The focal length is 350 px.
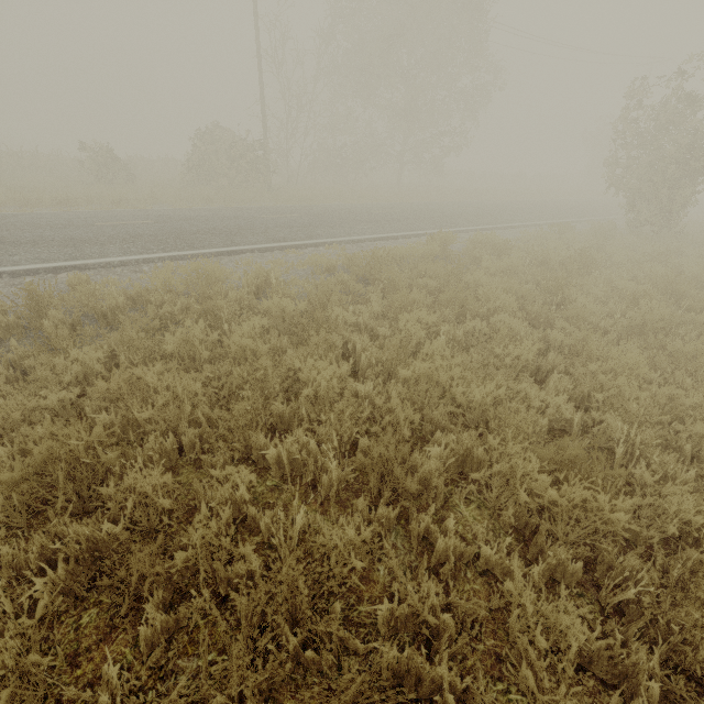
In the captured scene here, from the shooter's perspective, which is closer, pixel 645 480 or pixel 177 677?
pixel 177 677

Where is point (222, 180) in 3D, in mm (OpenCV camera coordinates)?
(-7269, -9620, 19797)

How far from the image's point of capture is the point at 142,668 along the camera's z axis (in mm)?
2018

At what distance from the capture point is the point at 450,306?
6.18 metres

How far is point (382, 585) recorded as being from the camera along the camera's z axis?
8.11 feet

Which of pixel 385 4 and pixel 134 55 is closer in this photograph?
pixel 385 4

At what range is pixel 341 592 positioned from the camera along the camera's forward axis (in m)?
2.42

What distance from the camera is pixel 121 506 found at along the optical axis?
2602 mm

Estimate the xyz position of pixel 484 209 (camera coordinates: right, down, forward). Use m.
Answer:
(6.83, -7.34, 18.14)

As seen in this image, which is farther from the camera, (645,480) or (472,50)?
(472,50)

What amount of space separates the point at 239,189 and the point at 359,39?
44.7 ft

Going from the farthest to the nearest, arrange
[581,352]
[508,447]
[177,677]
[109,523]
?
[581,352] → [508,447] → [109,523] → [177,677]

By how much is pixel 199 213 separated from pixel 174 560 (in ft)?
42.0

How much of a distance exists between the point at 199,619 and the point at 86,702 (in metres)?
0.60

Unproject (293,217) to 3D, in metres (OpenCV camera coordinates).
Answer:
(-2.16, -4.95, 12.93)

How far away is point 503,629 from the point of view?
89.7 inches

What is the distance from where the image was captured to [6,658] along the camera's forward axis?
1.51 meters

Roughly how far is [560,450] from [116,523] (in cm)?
357

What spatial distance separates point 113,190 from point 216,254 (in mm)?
10315

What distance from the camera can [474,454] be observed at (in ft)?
10.5

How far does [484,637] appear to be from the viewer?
2.23 metres

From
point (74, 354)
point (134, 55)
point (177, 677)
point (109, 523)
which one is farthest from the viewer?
point (134, 55)
